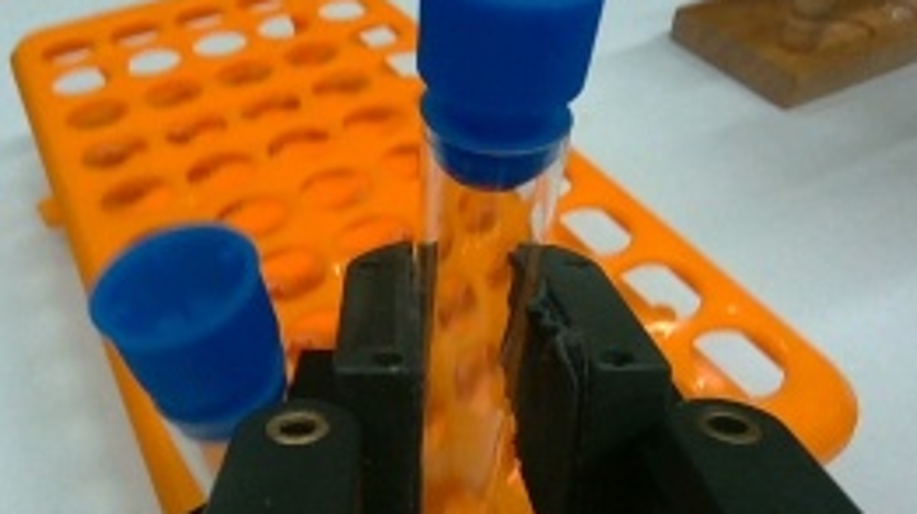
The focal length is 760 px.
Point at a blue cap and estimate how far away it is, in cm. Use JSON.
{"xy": [180, 305], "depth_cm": 6.3}
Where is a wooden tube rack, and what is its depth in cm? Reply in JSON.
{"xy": [799, 33], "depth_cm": 28.8}
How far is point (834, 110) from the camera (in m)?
0.292
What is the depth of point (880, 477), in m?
0.183
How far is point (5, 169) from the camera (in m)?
0.286
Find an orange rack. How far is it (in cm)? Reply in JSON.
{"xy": [222, 99], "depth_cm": 22.3}
